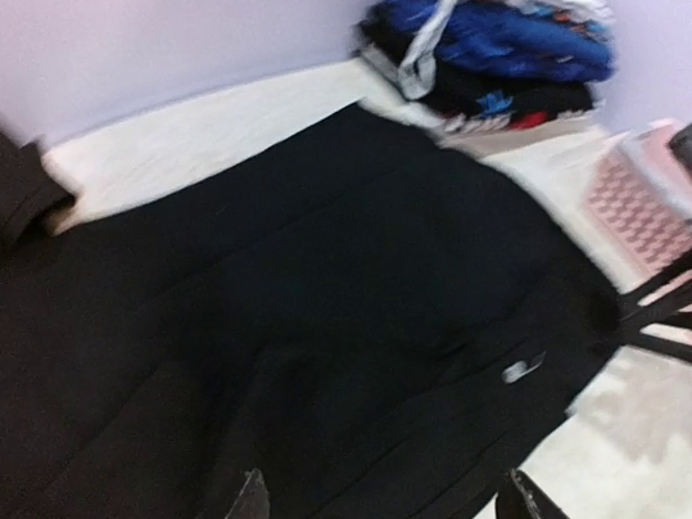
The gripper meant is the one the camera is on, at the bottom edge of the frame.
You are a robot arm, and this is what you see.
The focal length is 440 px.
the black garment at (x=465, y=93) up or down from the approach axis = up
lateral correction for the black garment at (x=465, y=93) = right
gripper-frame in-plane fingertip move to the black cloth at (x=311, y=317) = left 0.053 m; down 0.081 m
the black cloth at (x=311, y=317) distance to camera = 0.322 m
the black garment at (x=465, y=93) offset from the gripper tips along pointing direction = 0.390 m
